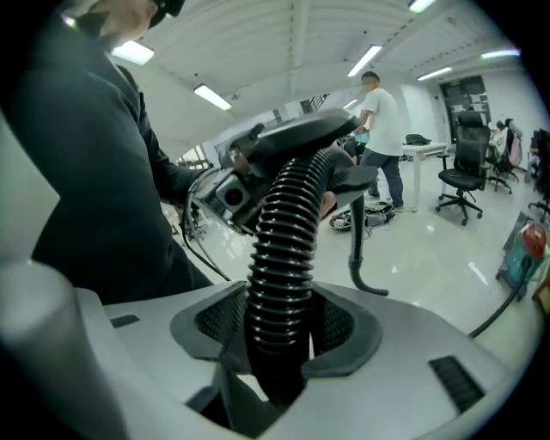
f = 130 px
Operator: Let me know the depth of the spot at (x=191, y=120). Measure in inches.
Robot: 103.2 inches
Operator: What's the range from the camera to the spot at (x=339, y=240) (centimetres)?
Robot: 134.3 centimetres
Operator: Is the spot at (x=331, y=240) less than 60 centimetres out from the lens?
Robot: no
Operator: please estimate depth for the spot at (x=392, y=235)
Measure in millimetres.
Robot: 1069 millimetres
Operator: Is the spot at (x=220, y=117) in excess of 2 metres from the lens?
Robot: yes
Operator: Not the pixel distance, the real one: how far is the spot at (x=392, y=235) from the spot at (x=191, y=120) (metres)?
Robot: 4.607 metres
